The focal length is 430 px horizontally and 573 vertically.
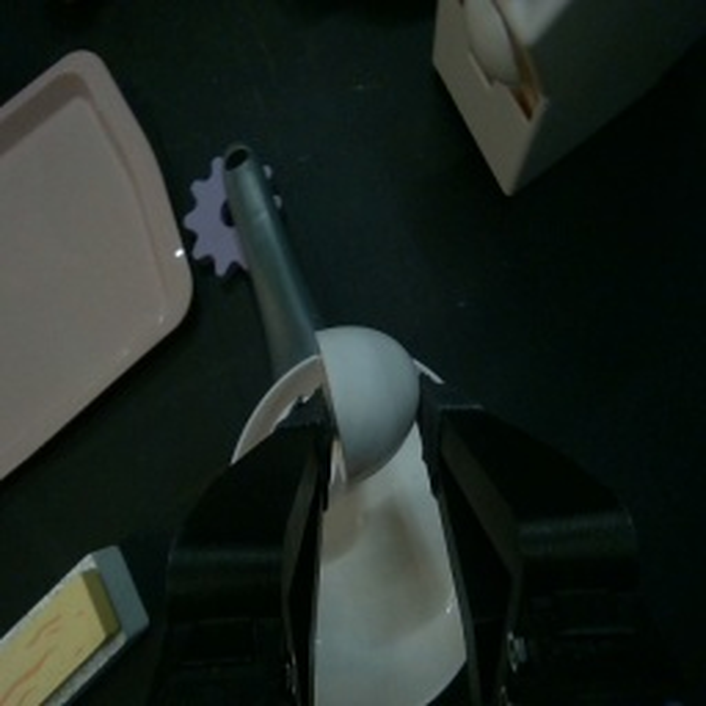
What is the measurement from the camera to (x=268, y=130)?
0.251m

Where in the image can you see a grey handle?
[271, 263]

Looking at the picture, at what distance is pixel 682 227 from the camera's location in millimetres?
219

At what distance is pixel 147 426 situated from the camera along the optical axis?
227 millimetres

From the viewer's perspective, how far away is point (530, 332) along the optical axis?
0.708 feet

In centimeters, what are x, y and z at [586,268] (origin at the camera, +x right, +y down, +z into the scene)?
(11.7, -3.1, 21.9)

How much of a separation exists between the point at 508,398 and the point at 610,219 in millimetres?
90

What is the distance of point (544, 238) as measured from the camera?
224 mm

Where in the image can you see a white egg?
(368, 381)

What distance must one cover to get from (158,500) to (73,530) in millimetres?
47

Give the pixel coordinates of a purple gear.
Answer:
[213,210]

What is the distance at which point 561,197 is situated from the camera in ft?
0.745

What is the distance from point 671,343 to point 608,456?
54mm

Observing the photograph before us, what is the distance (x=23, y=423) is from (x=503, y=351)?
25.6 centimetres

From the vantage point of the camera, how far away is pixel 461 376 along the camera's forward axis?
21.5cm

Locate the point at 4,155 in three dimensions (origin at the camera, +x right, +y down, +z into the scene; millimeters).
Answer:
(-215, -90, 263)

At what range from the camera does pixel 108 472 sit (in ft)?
0.739
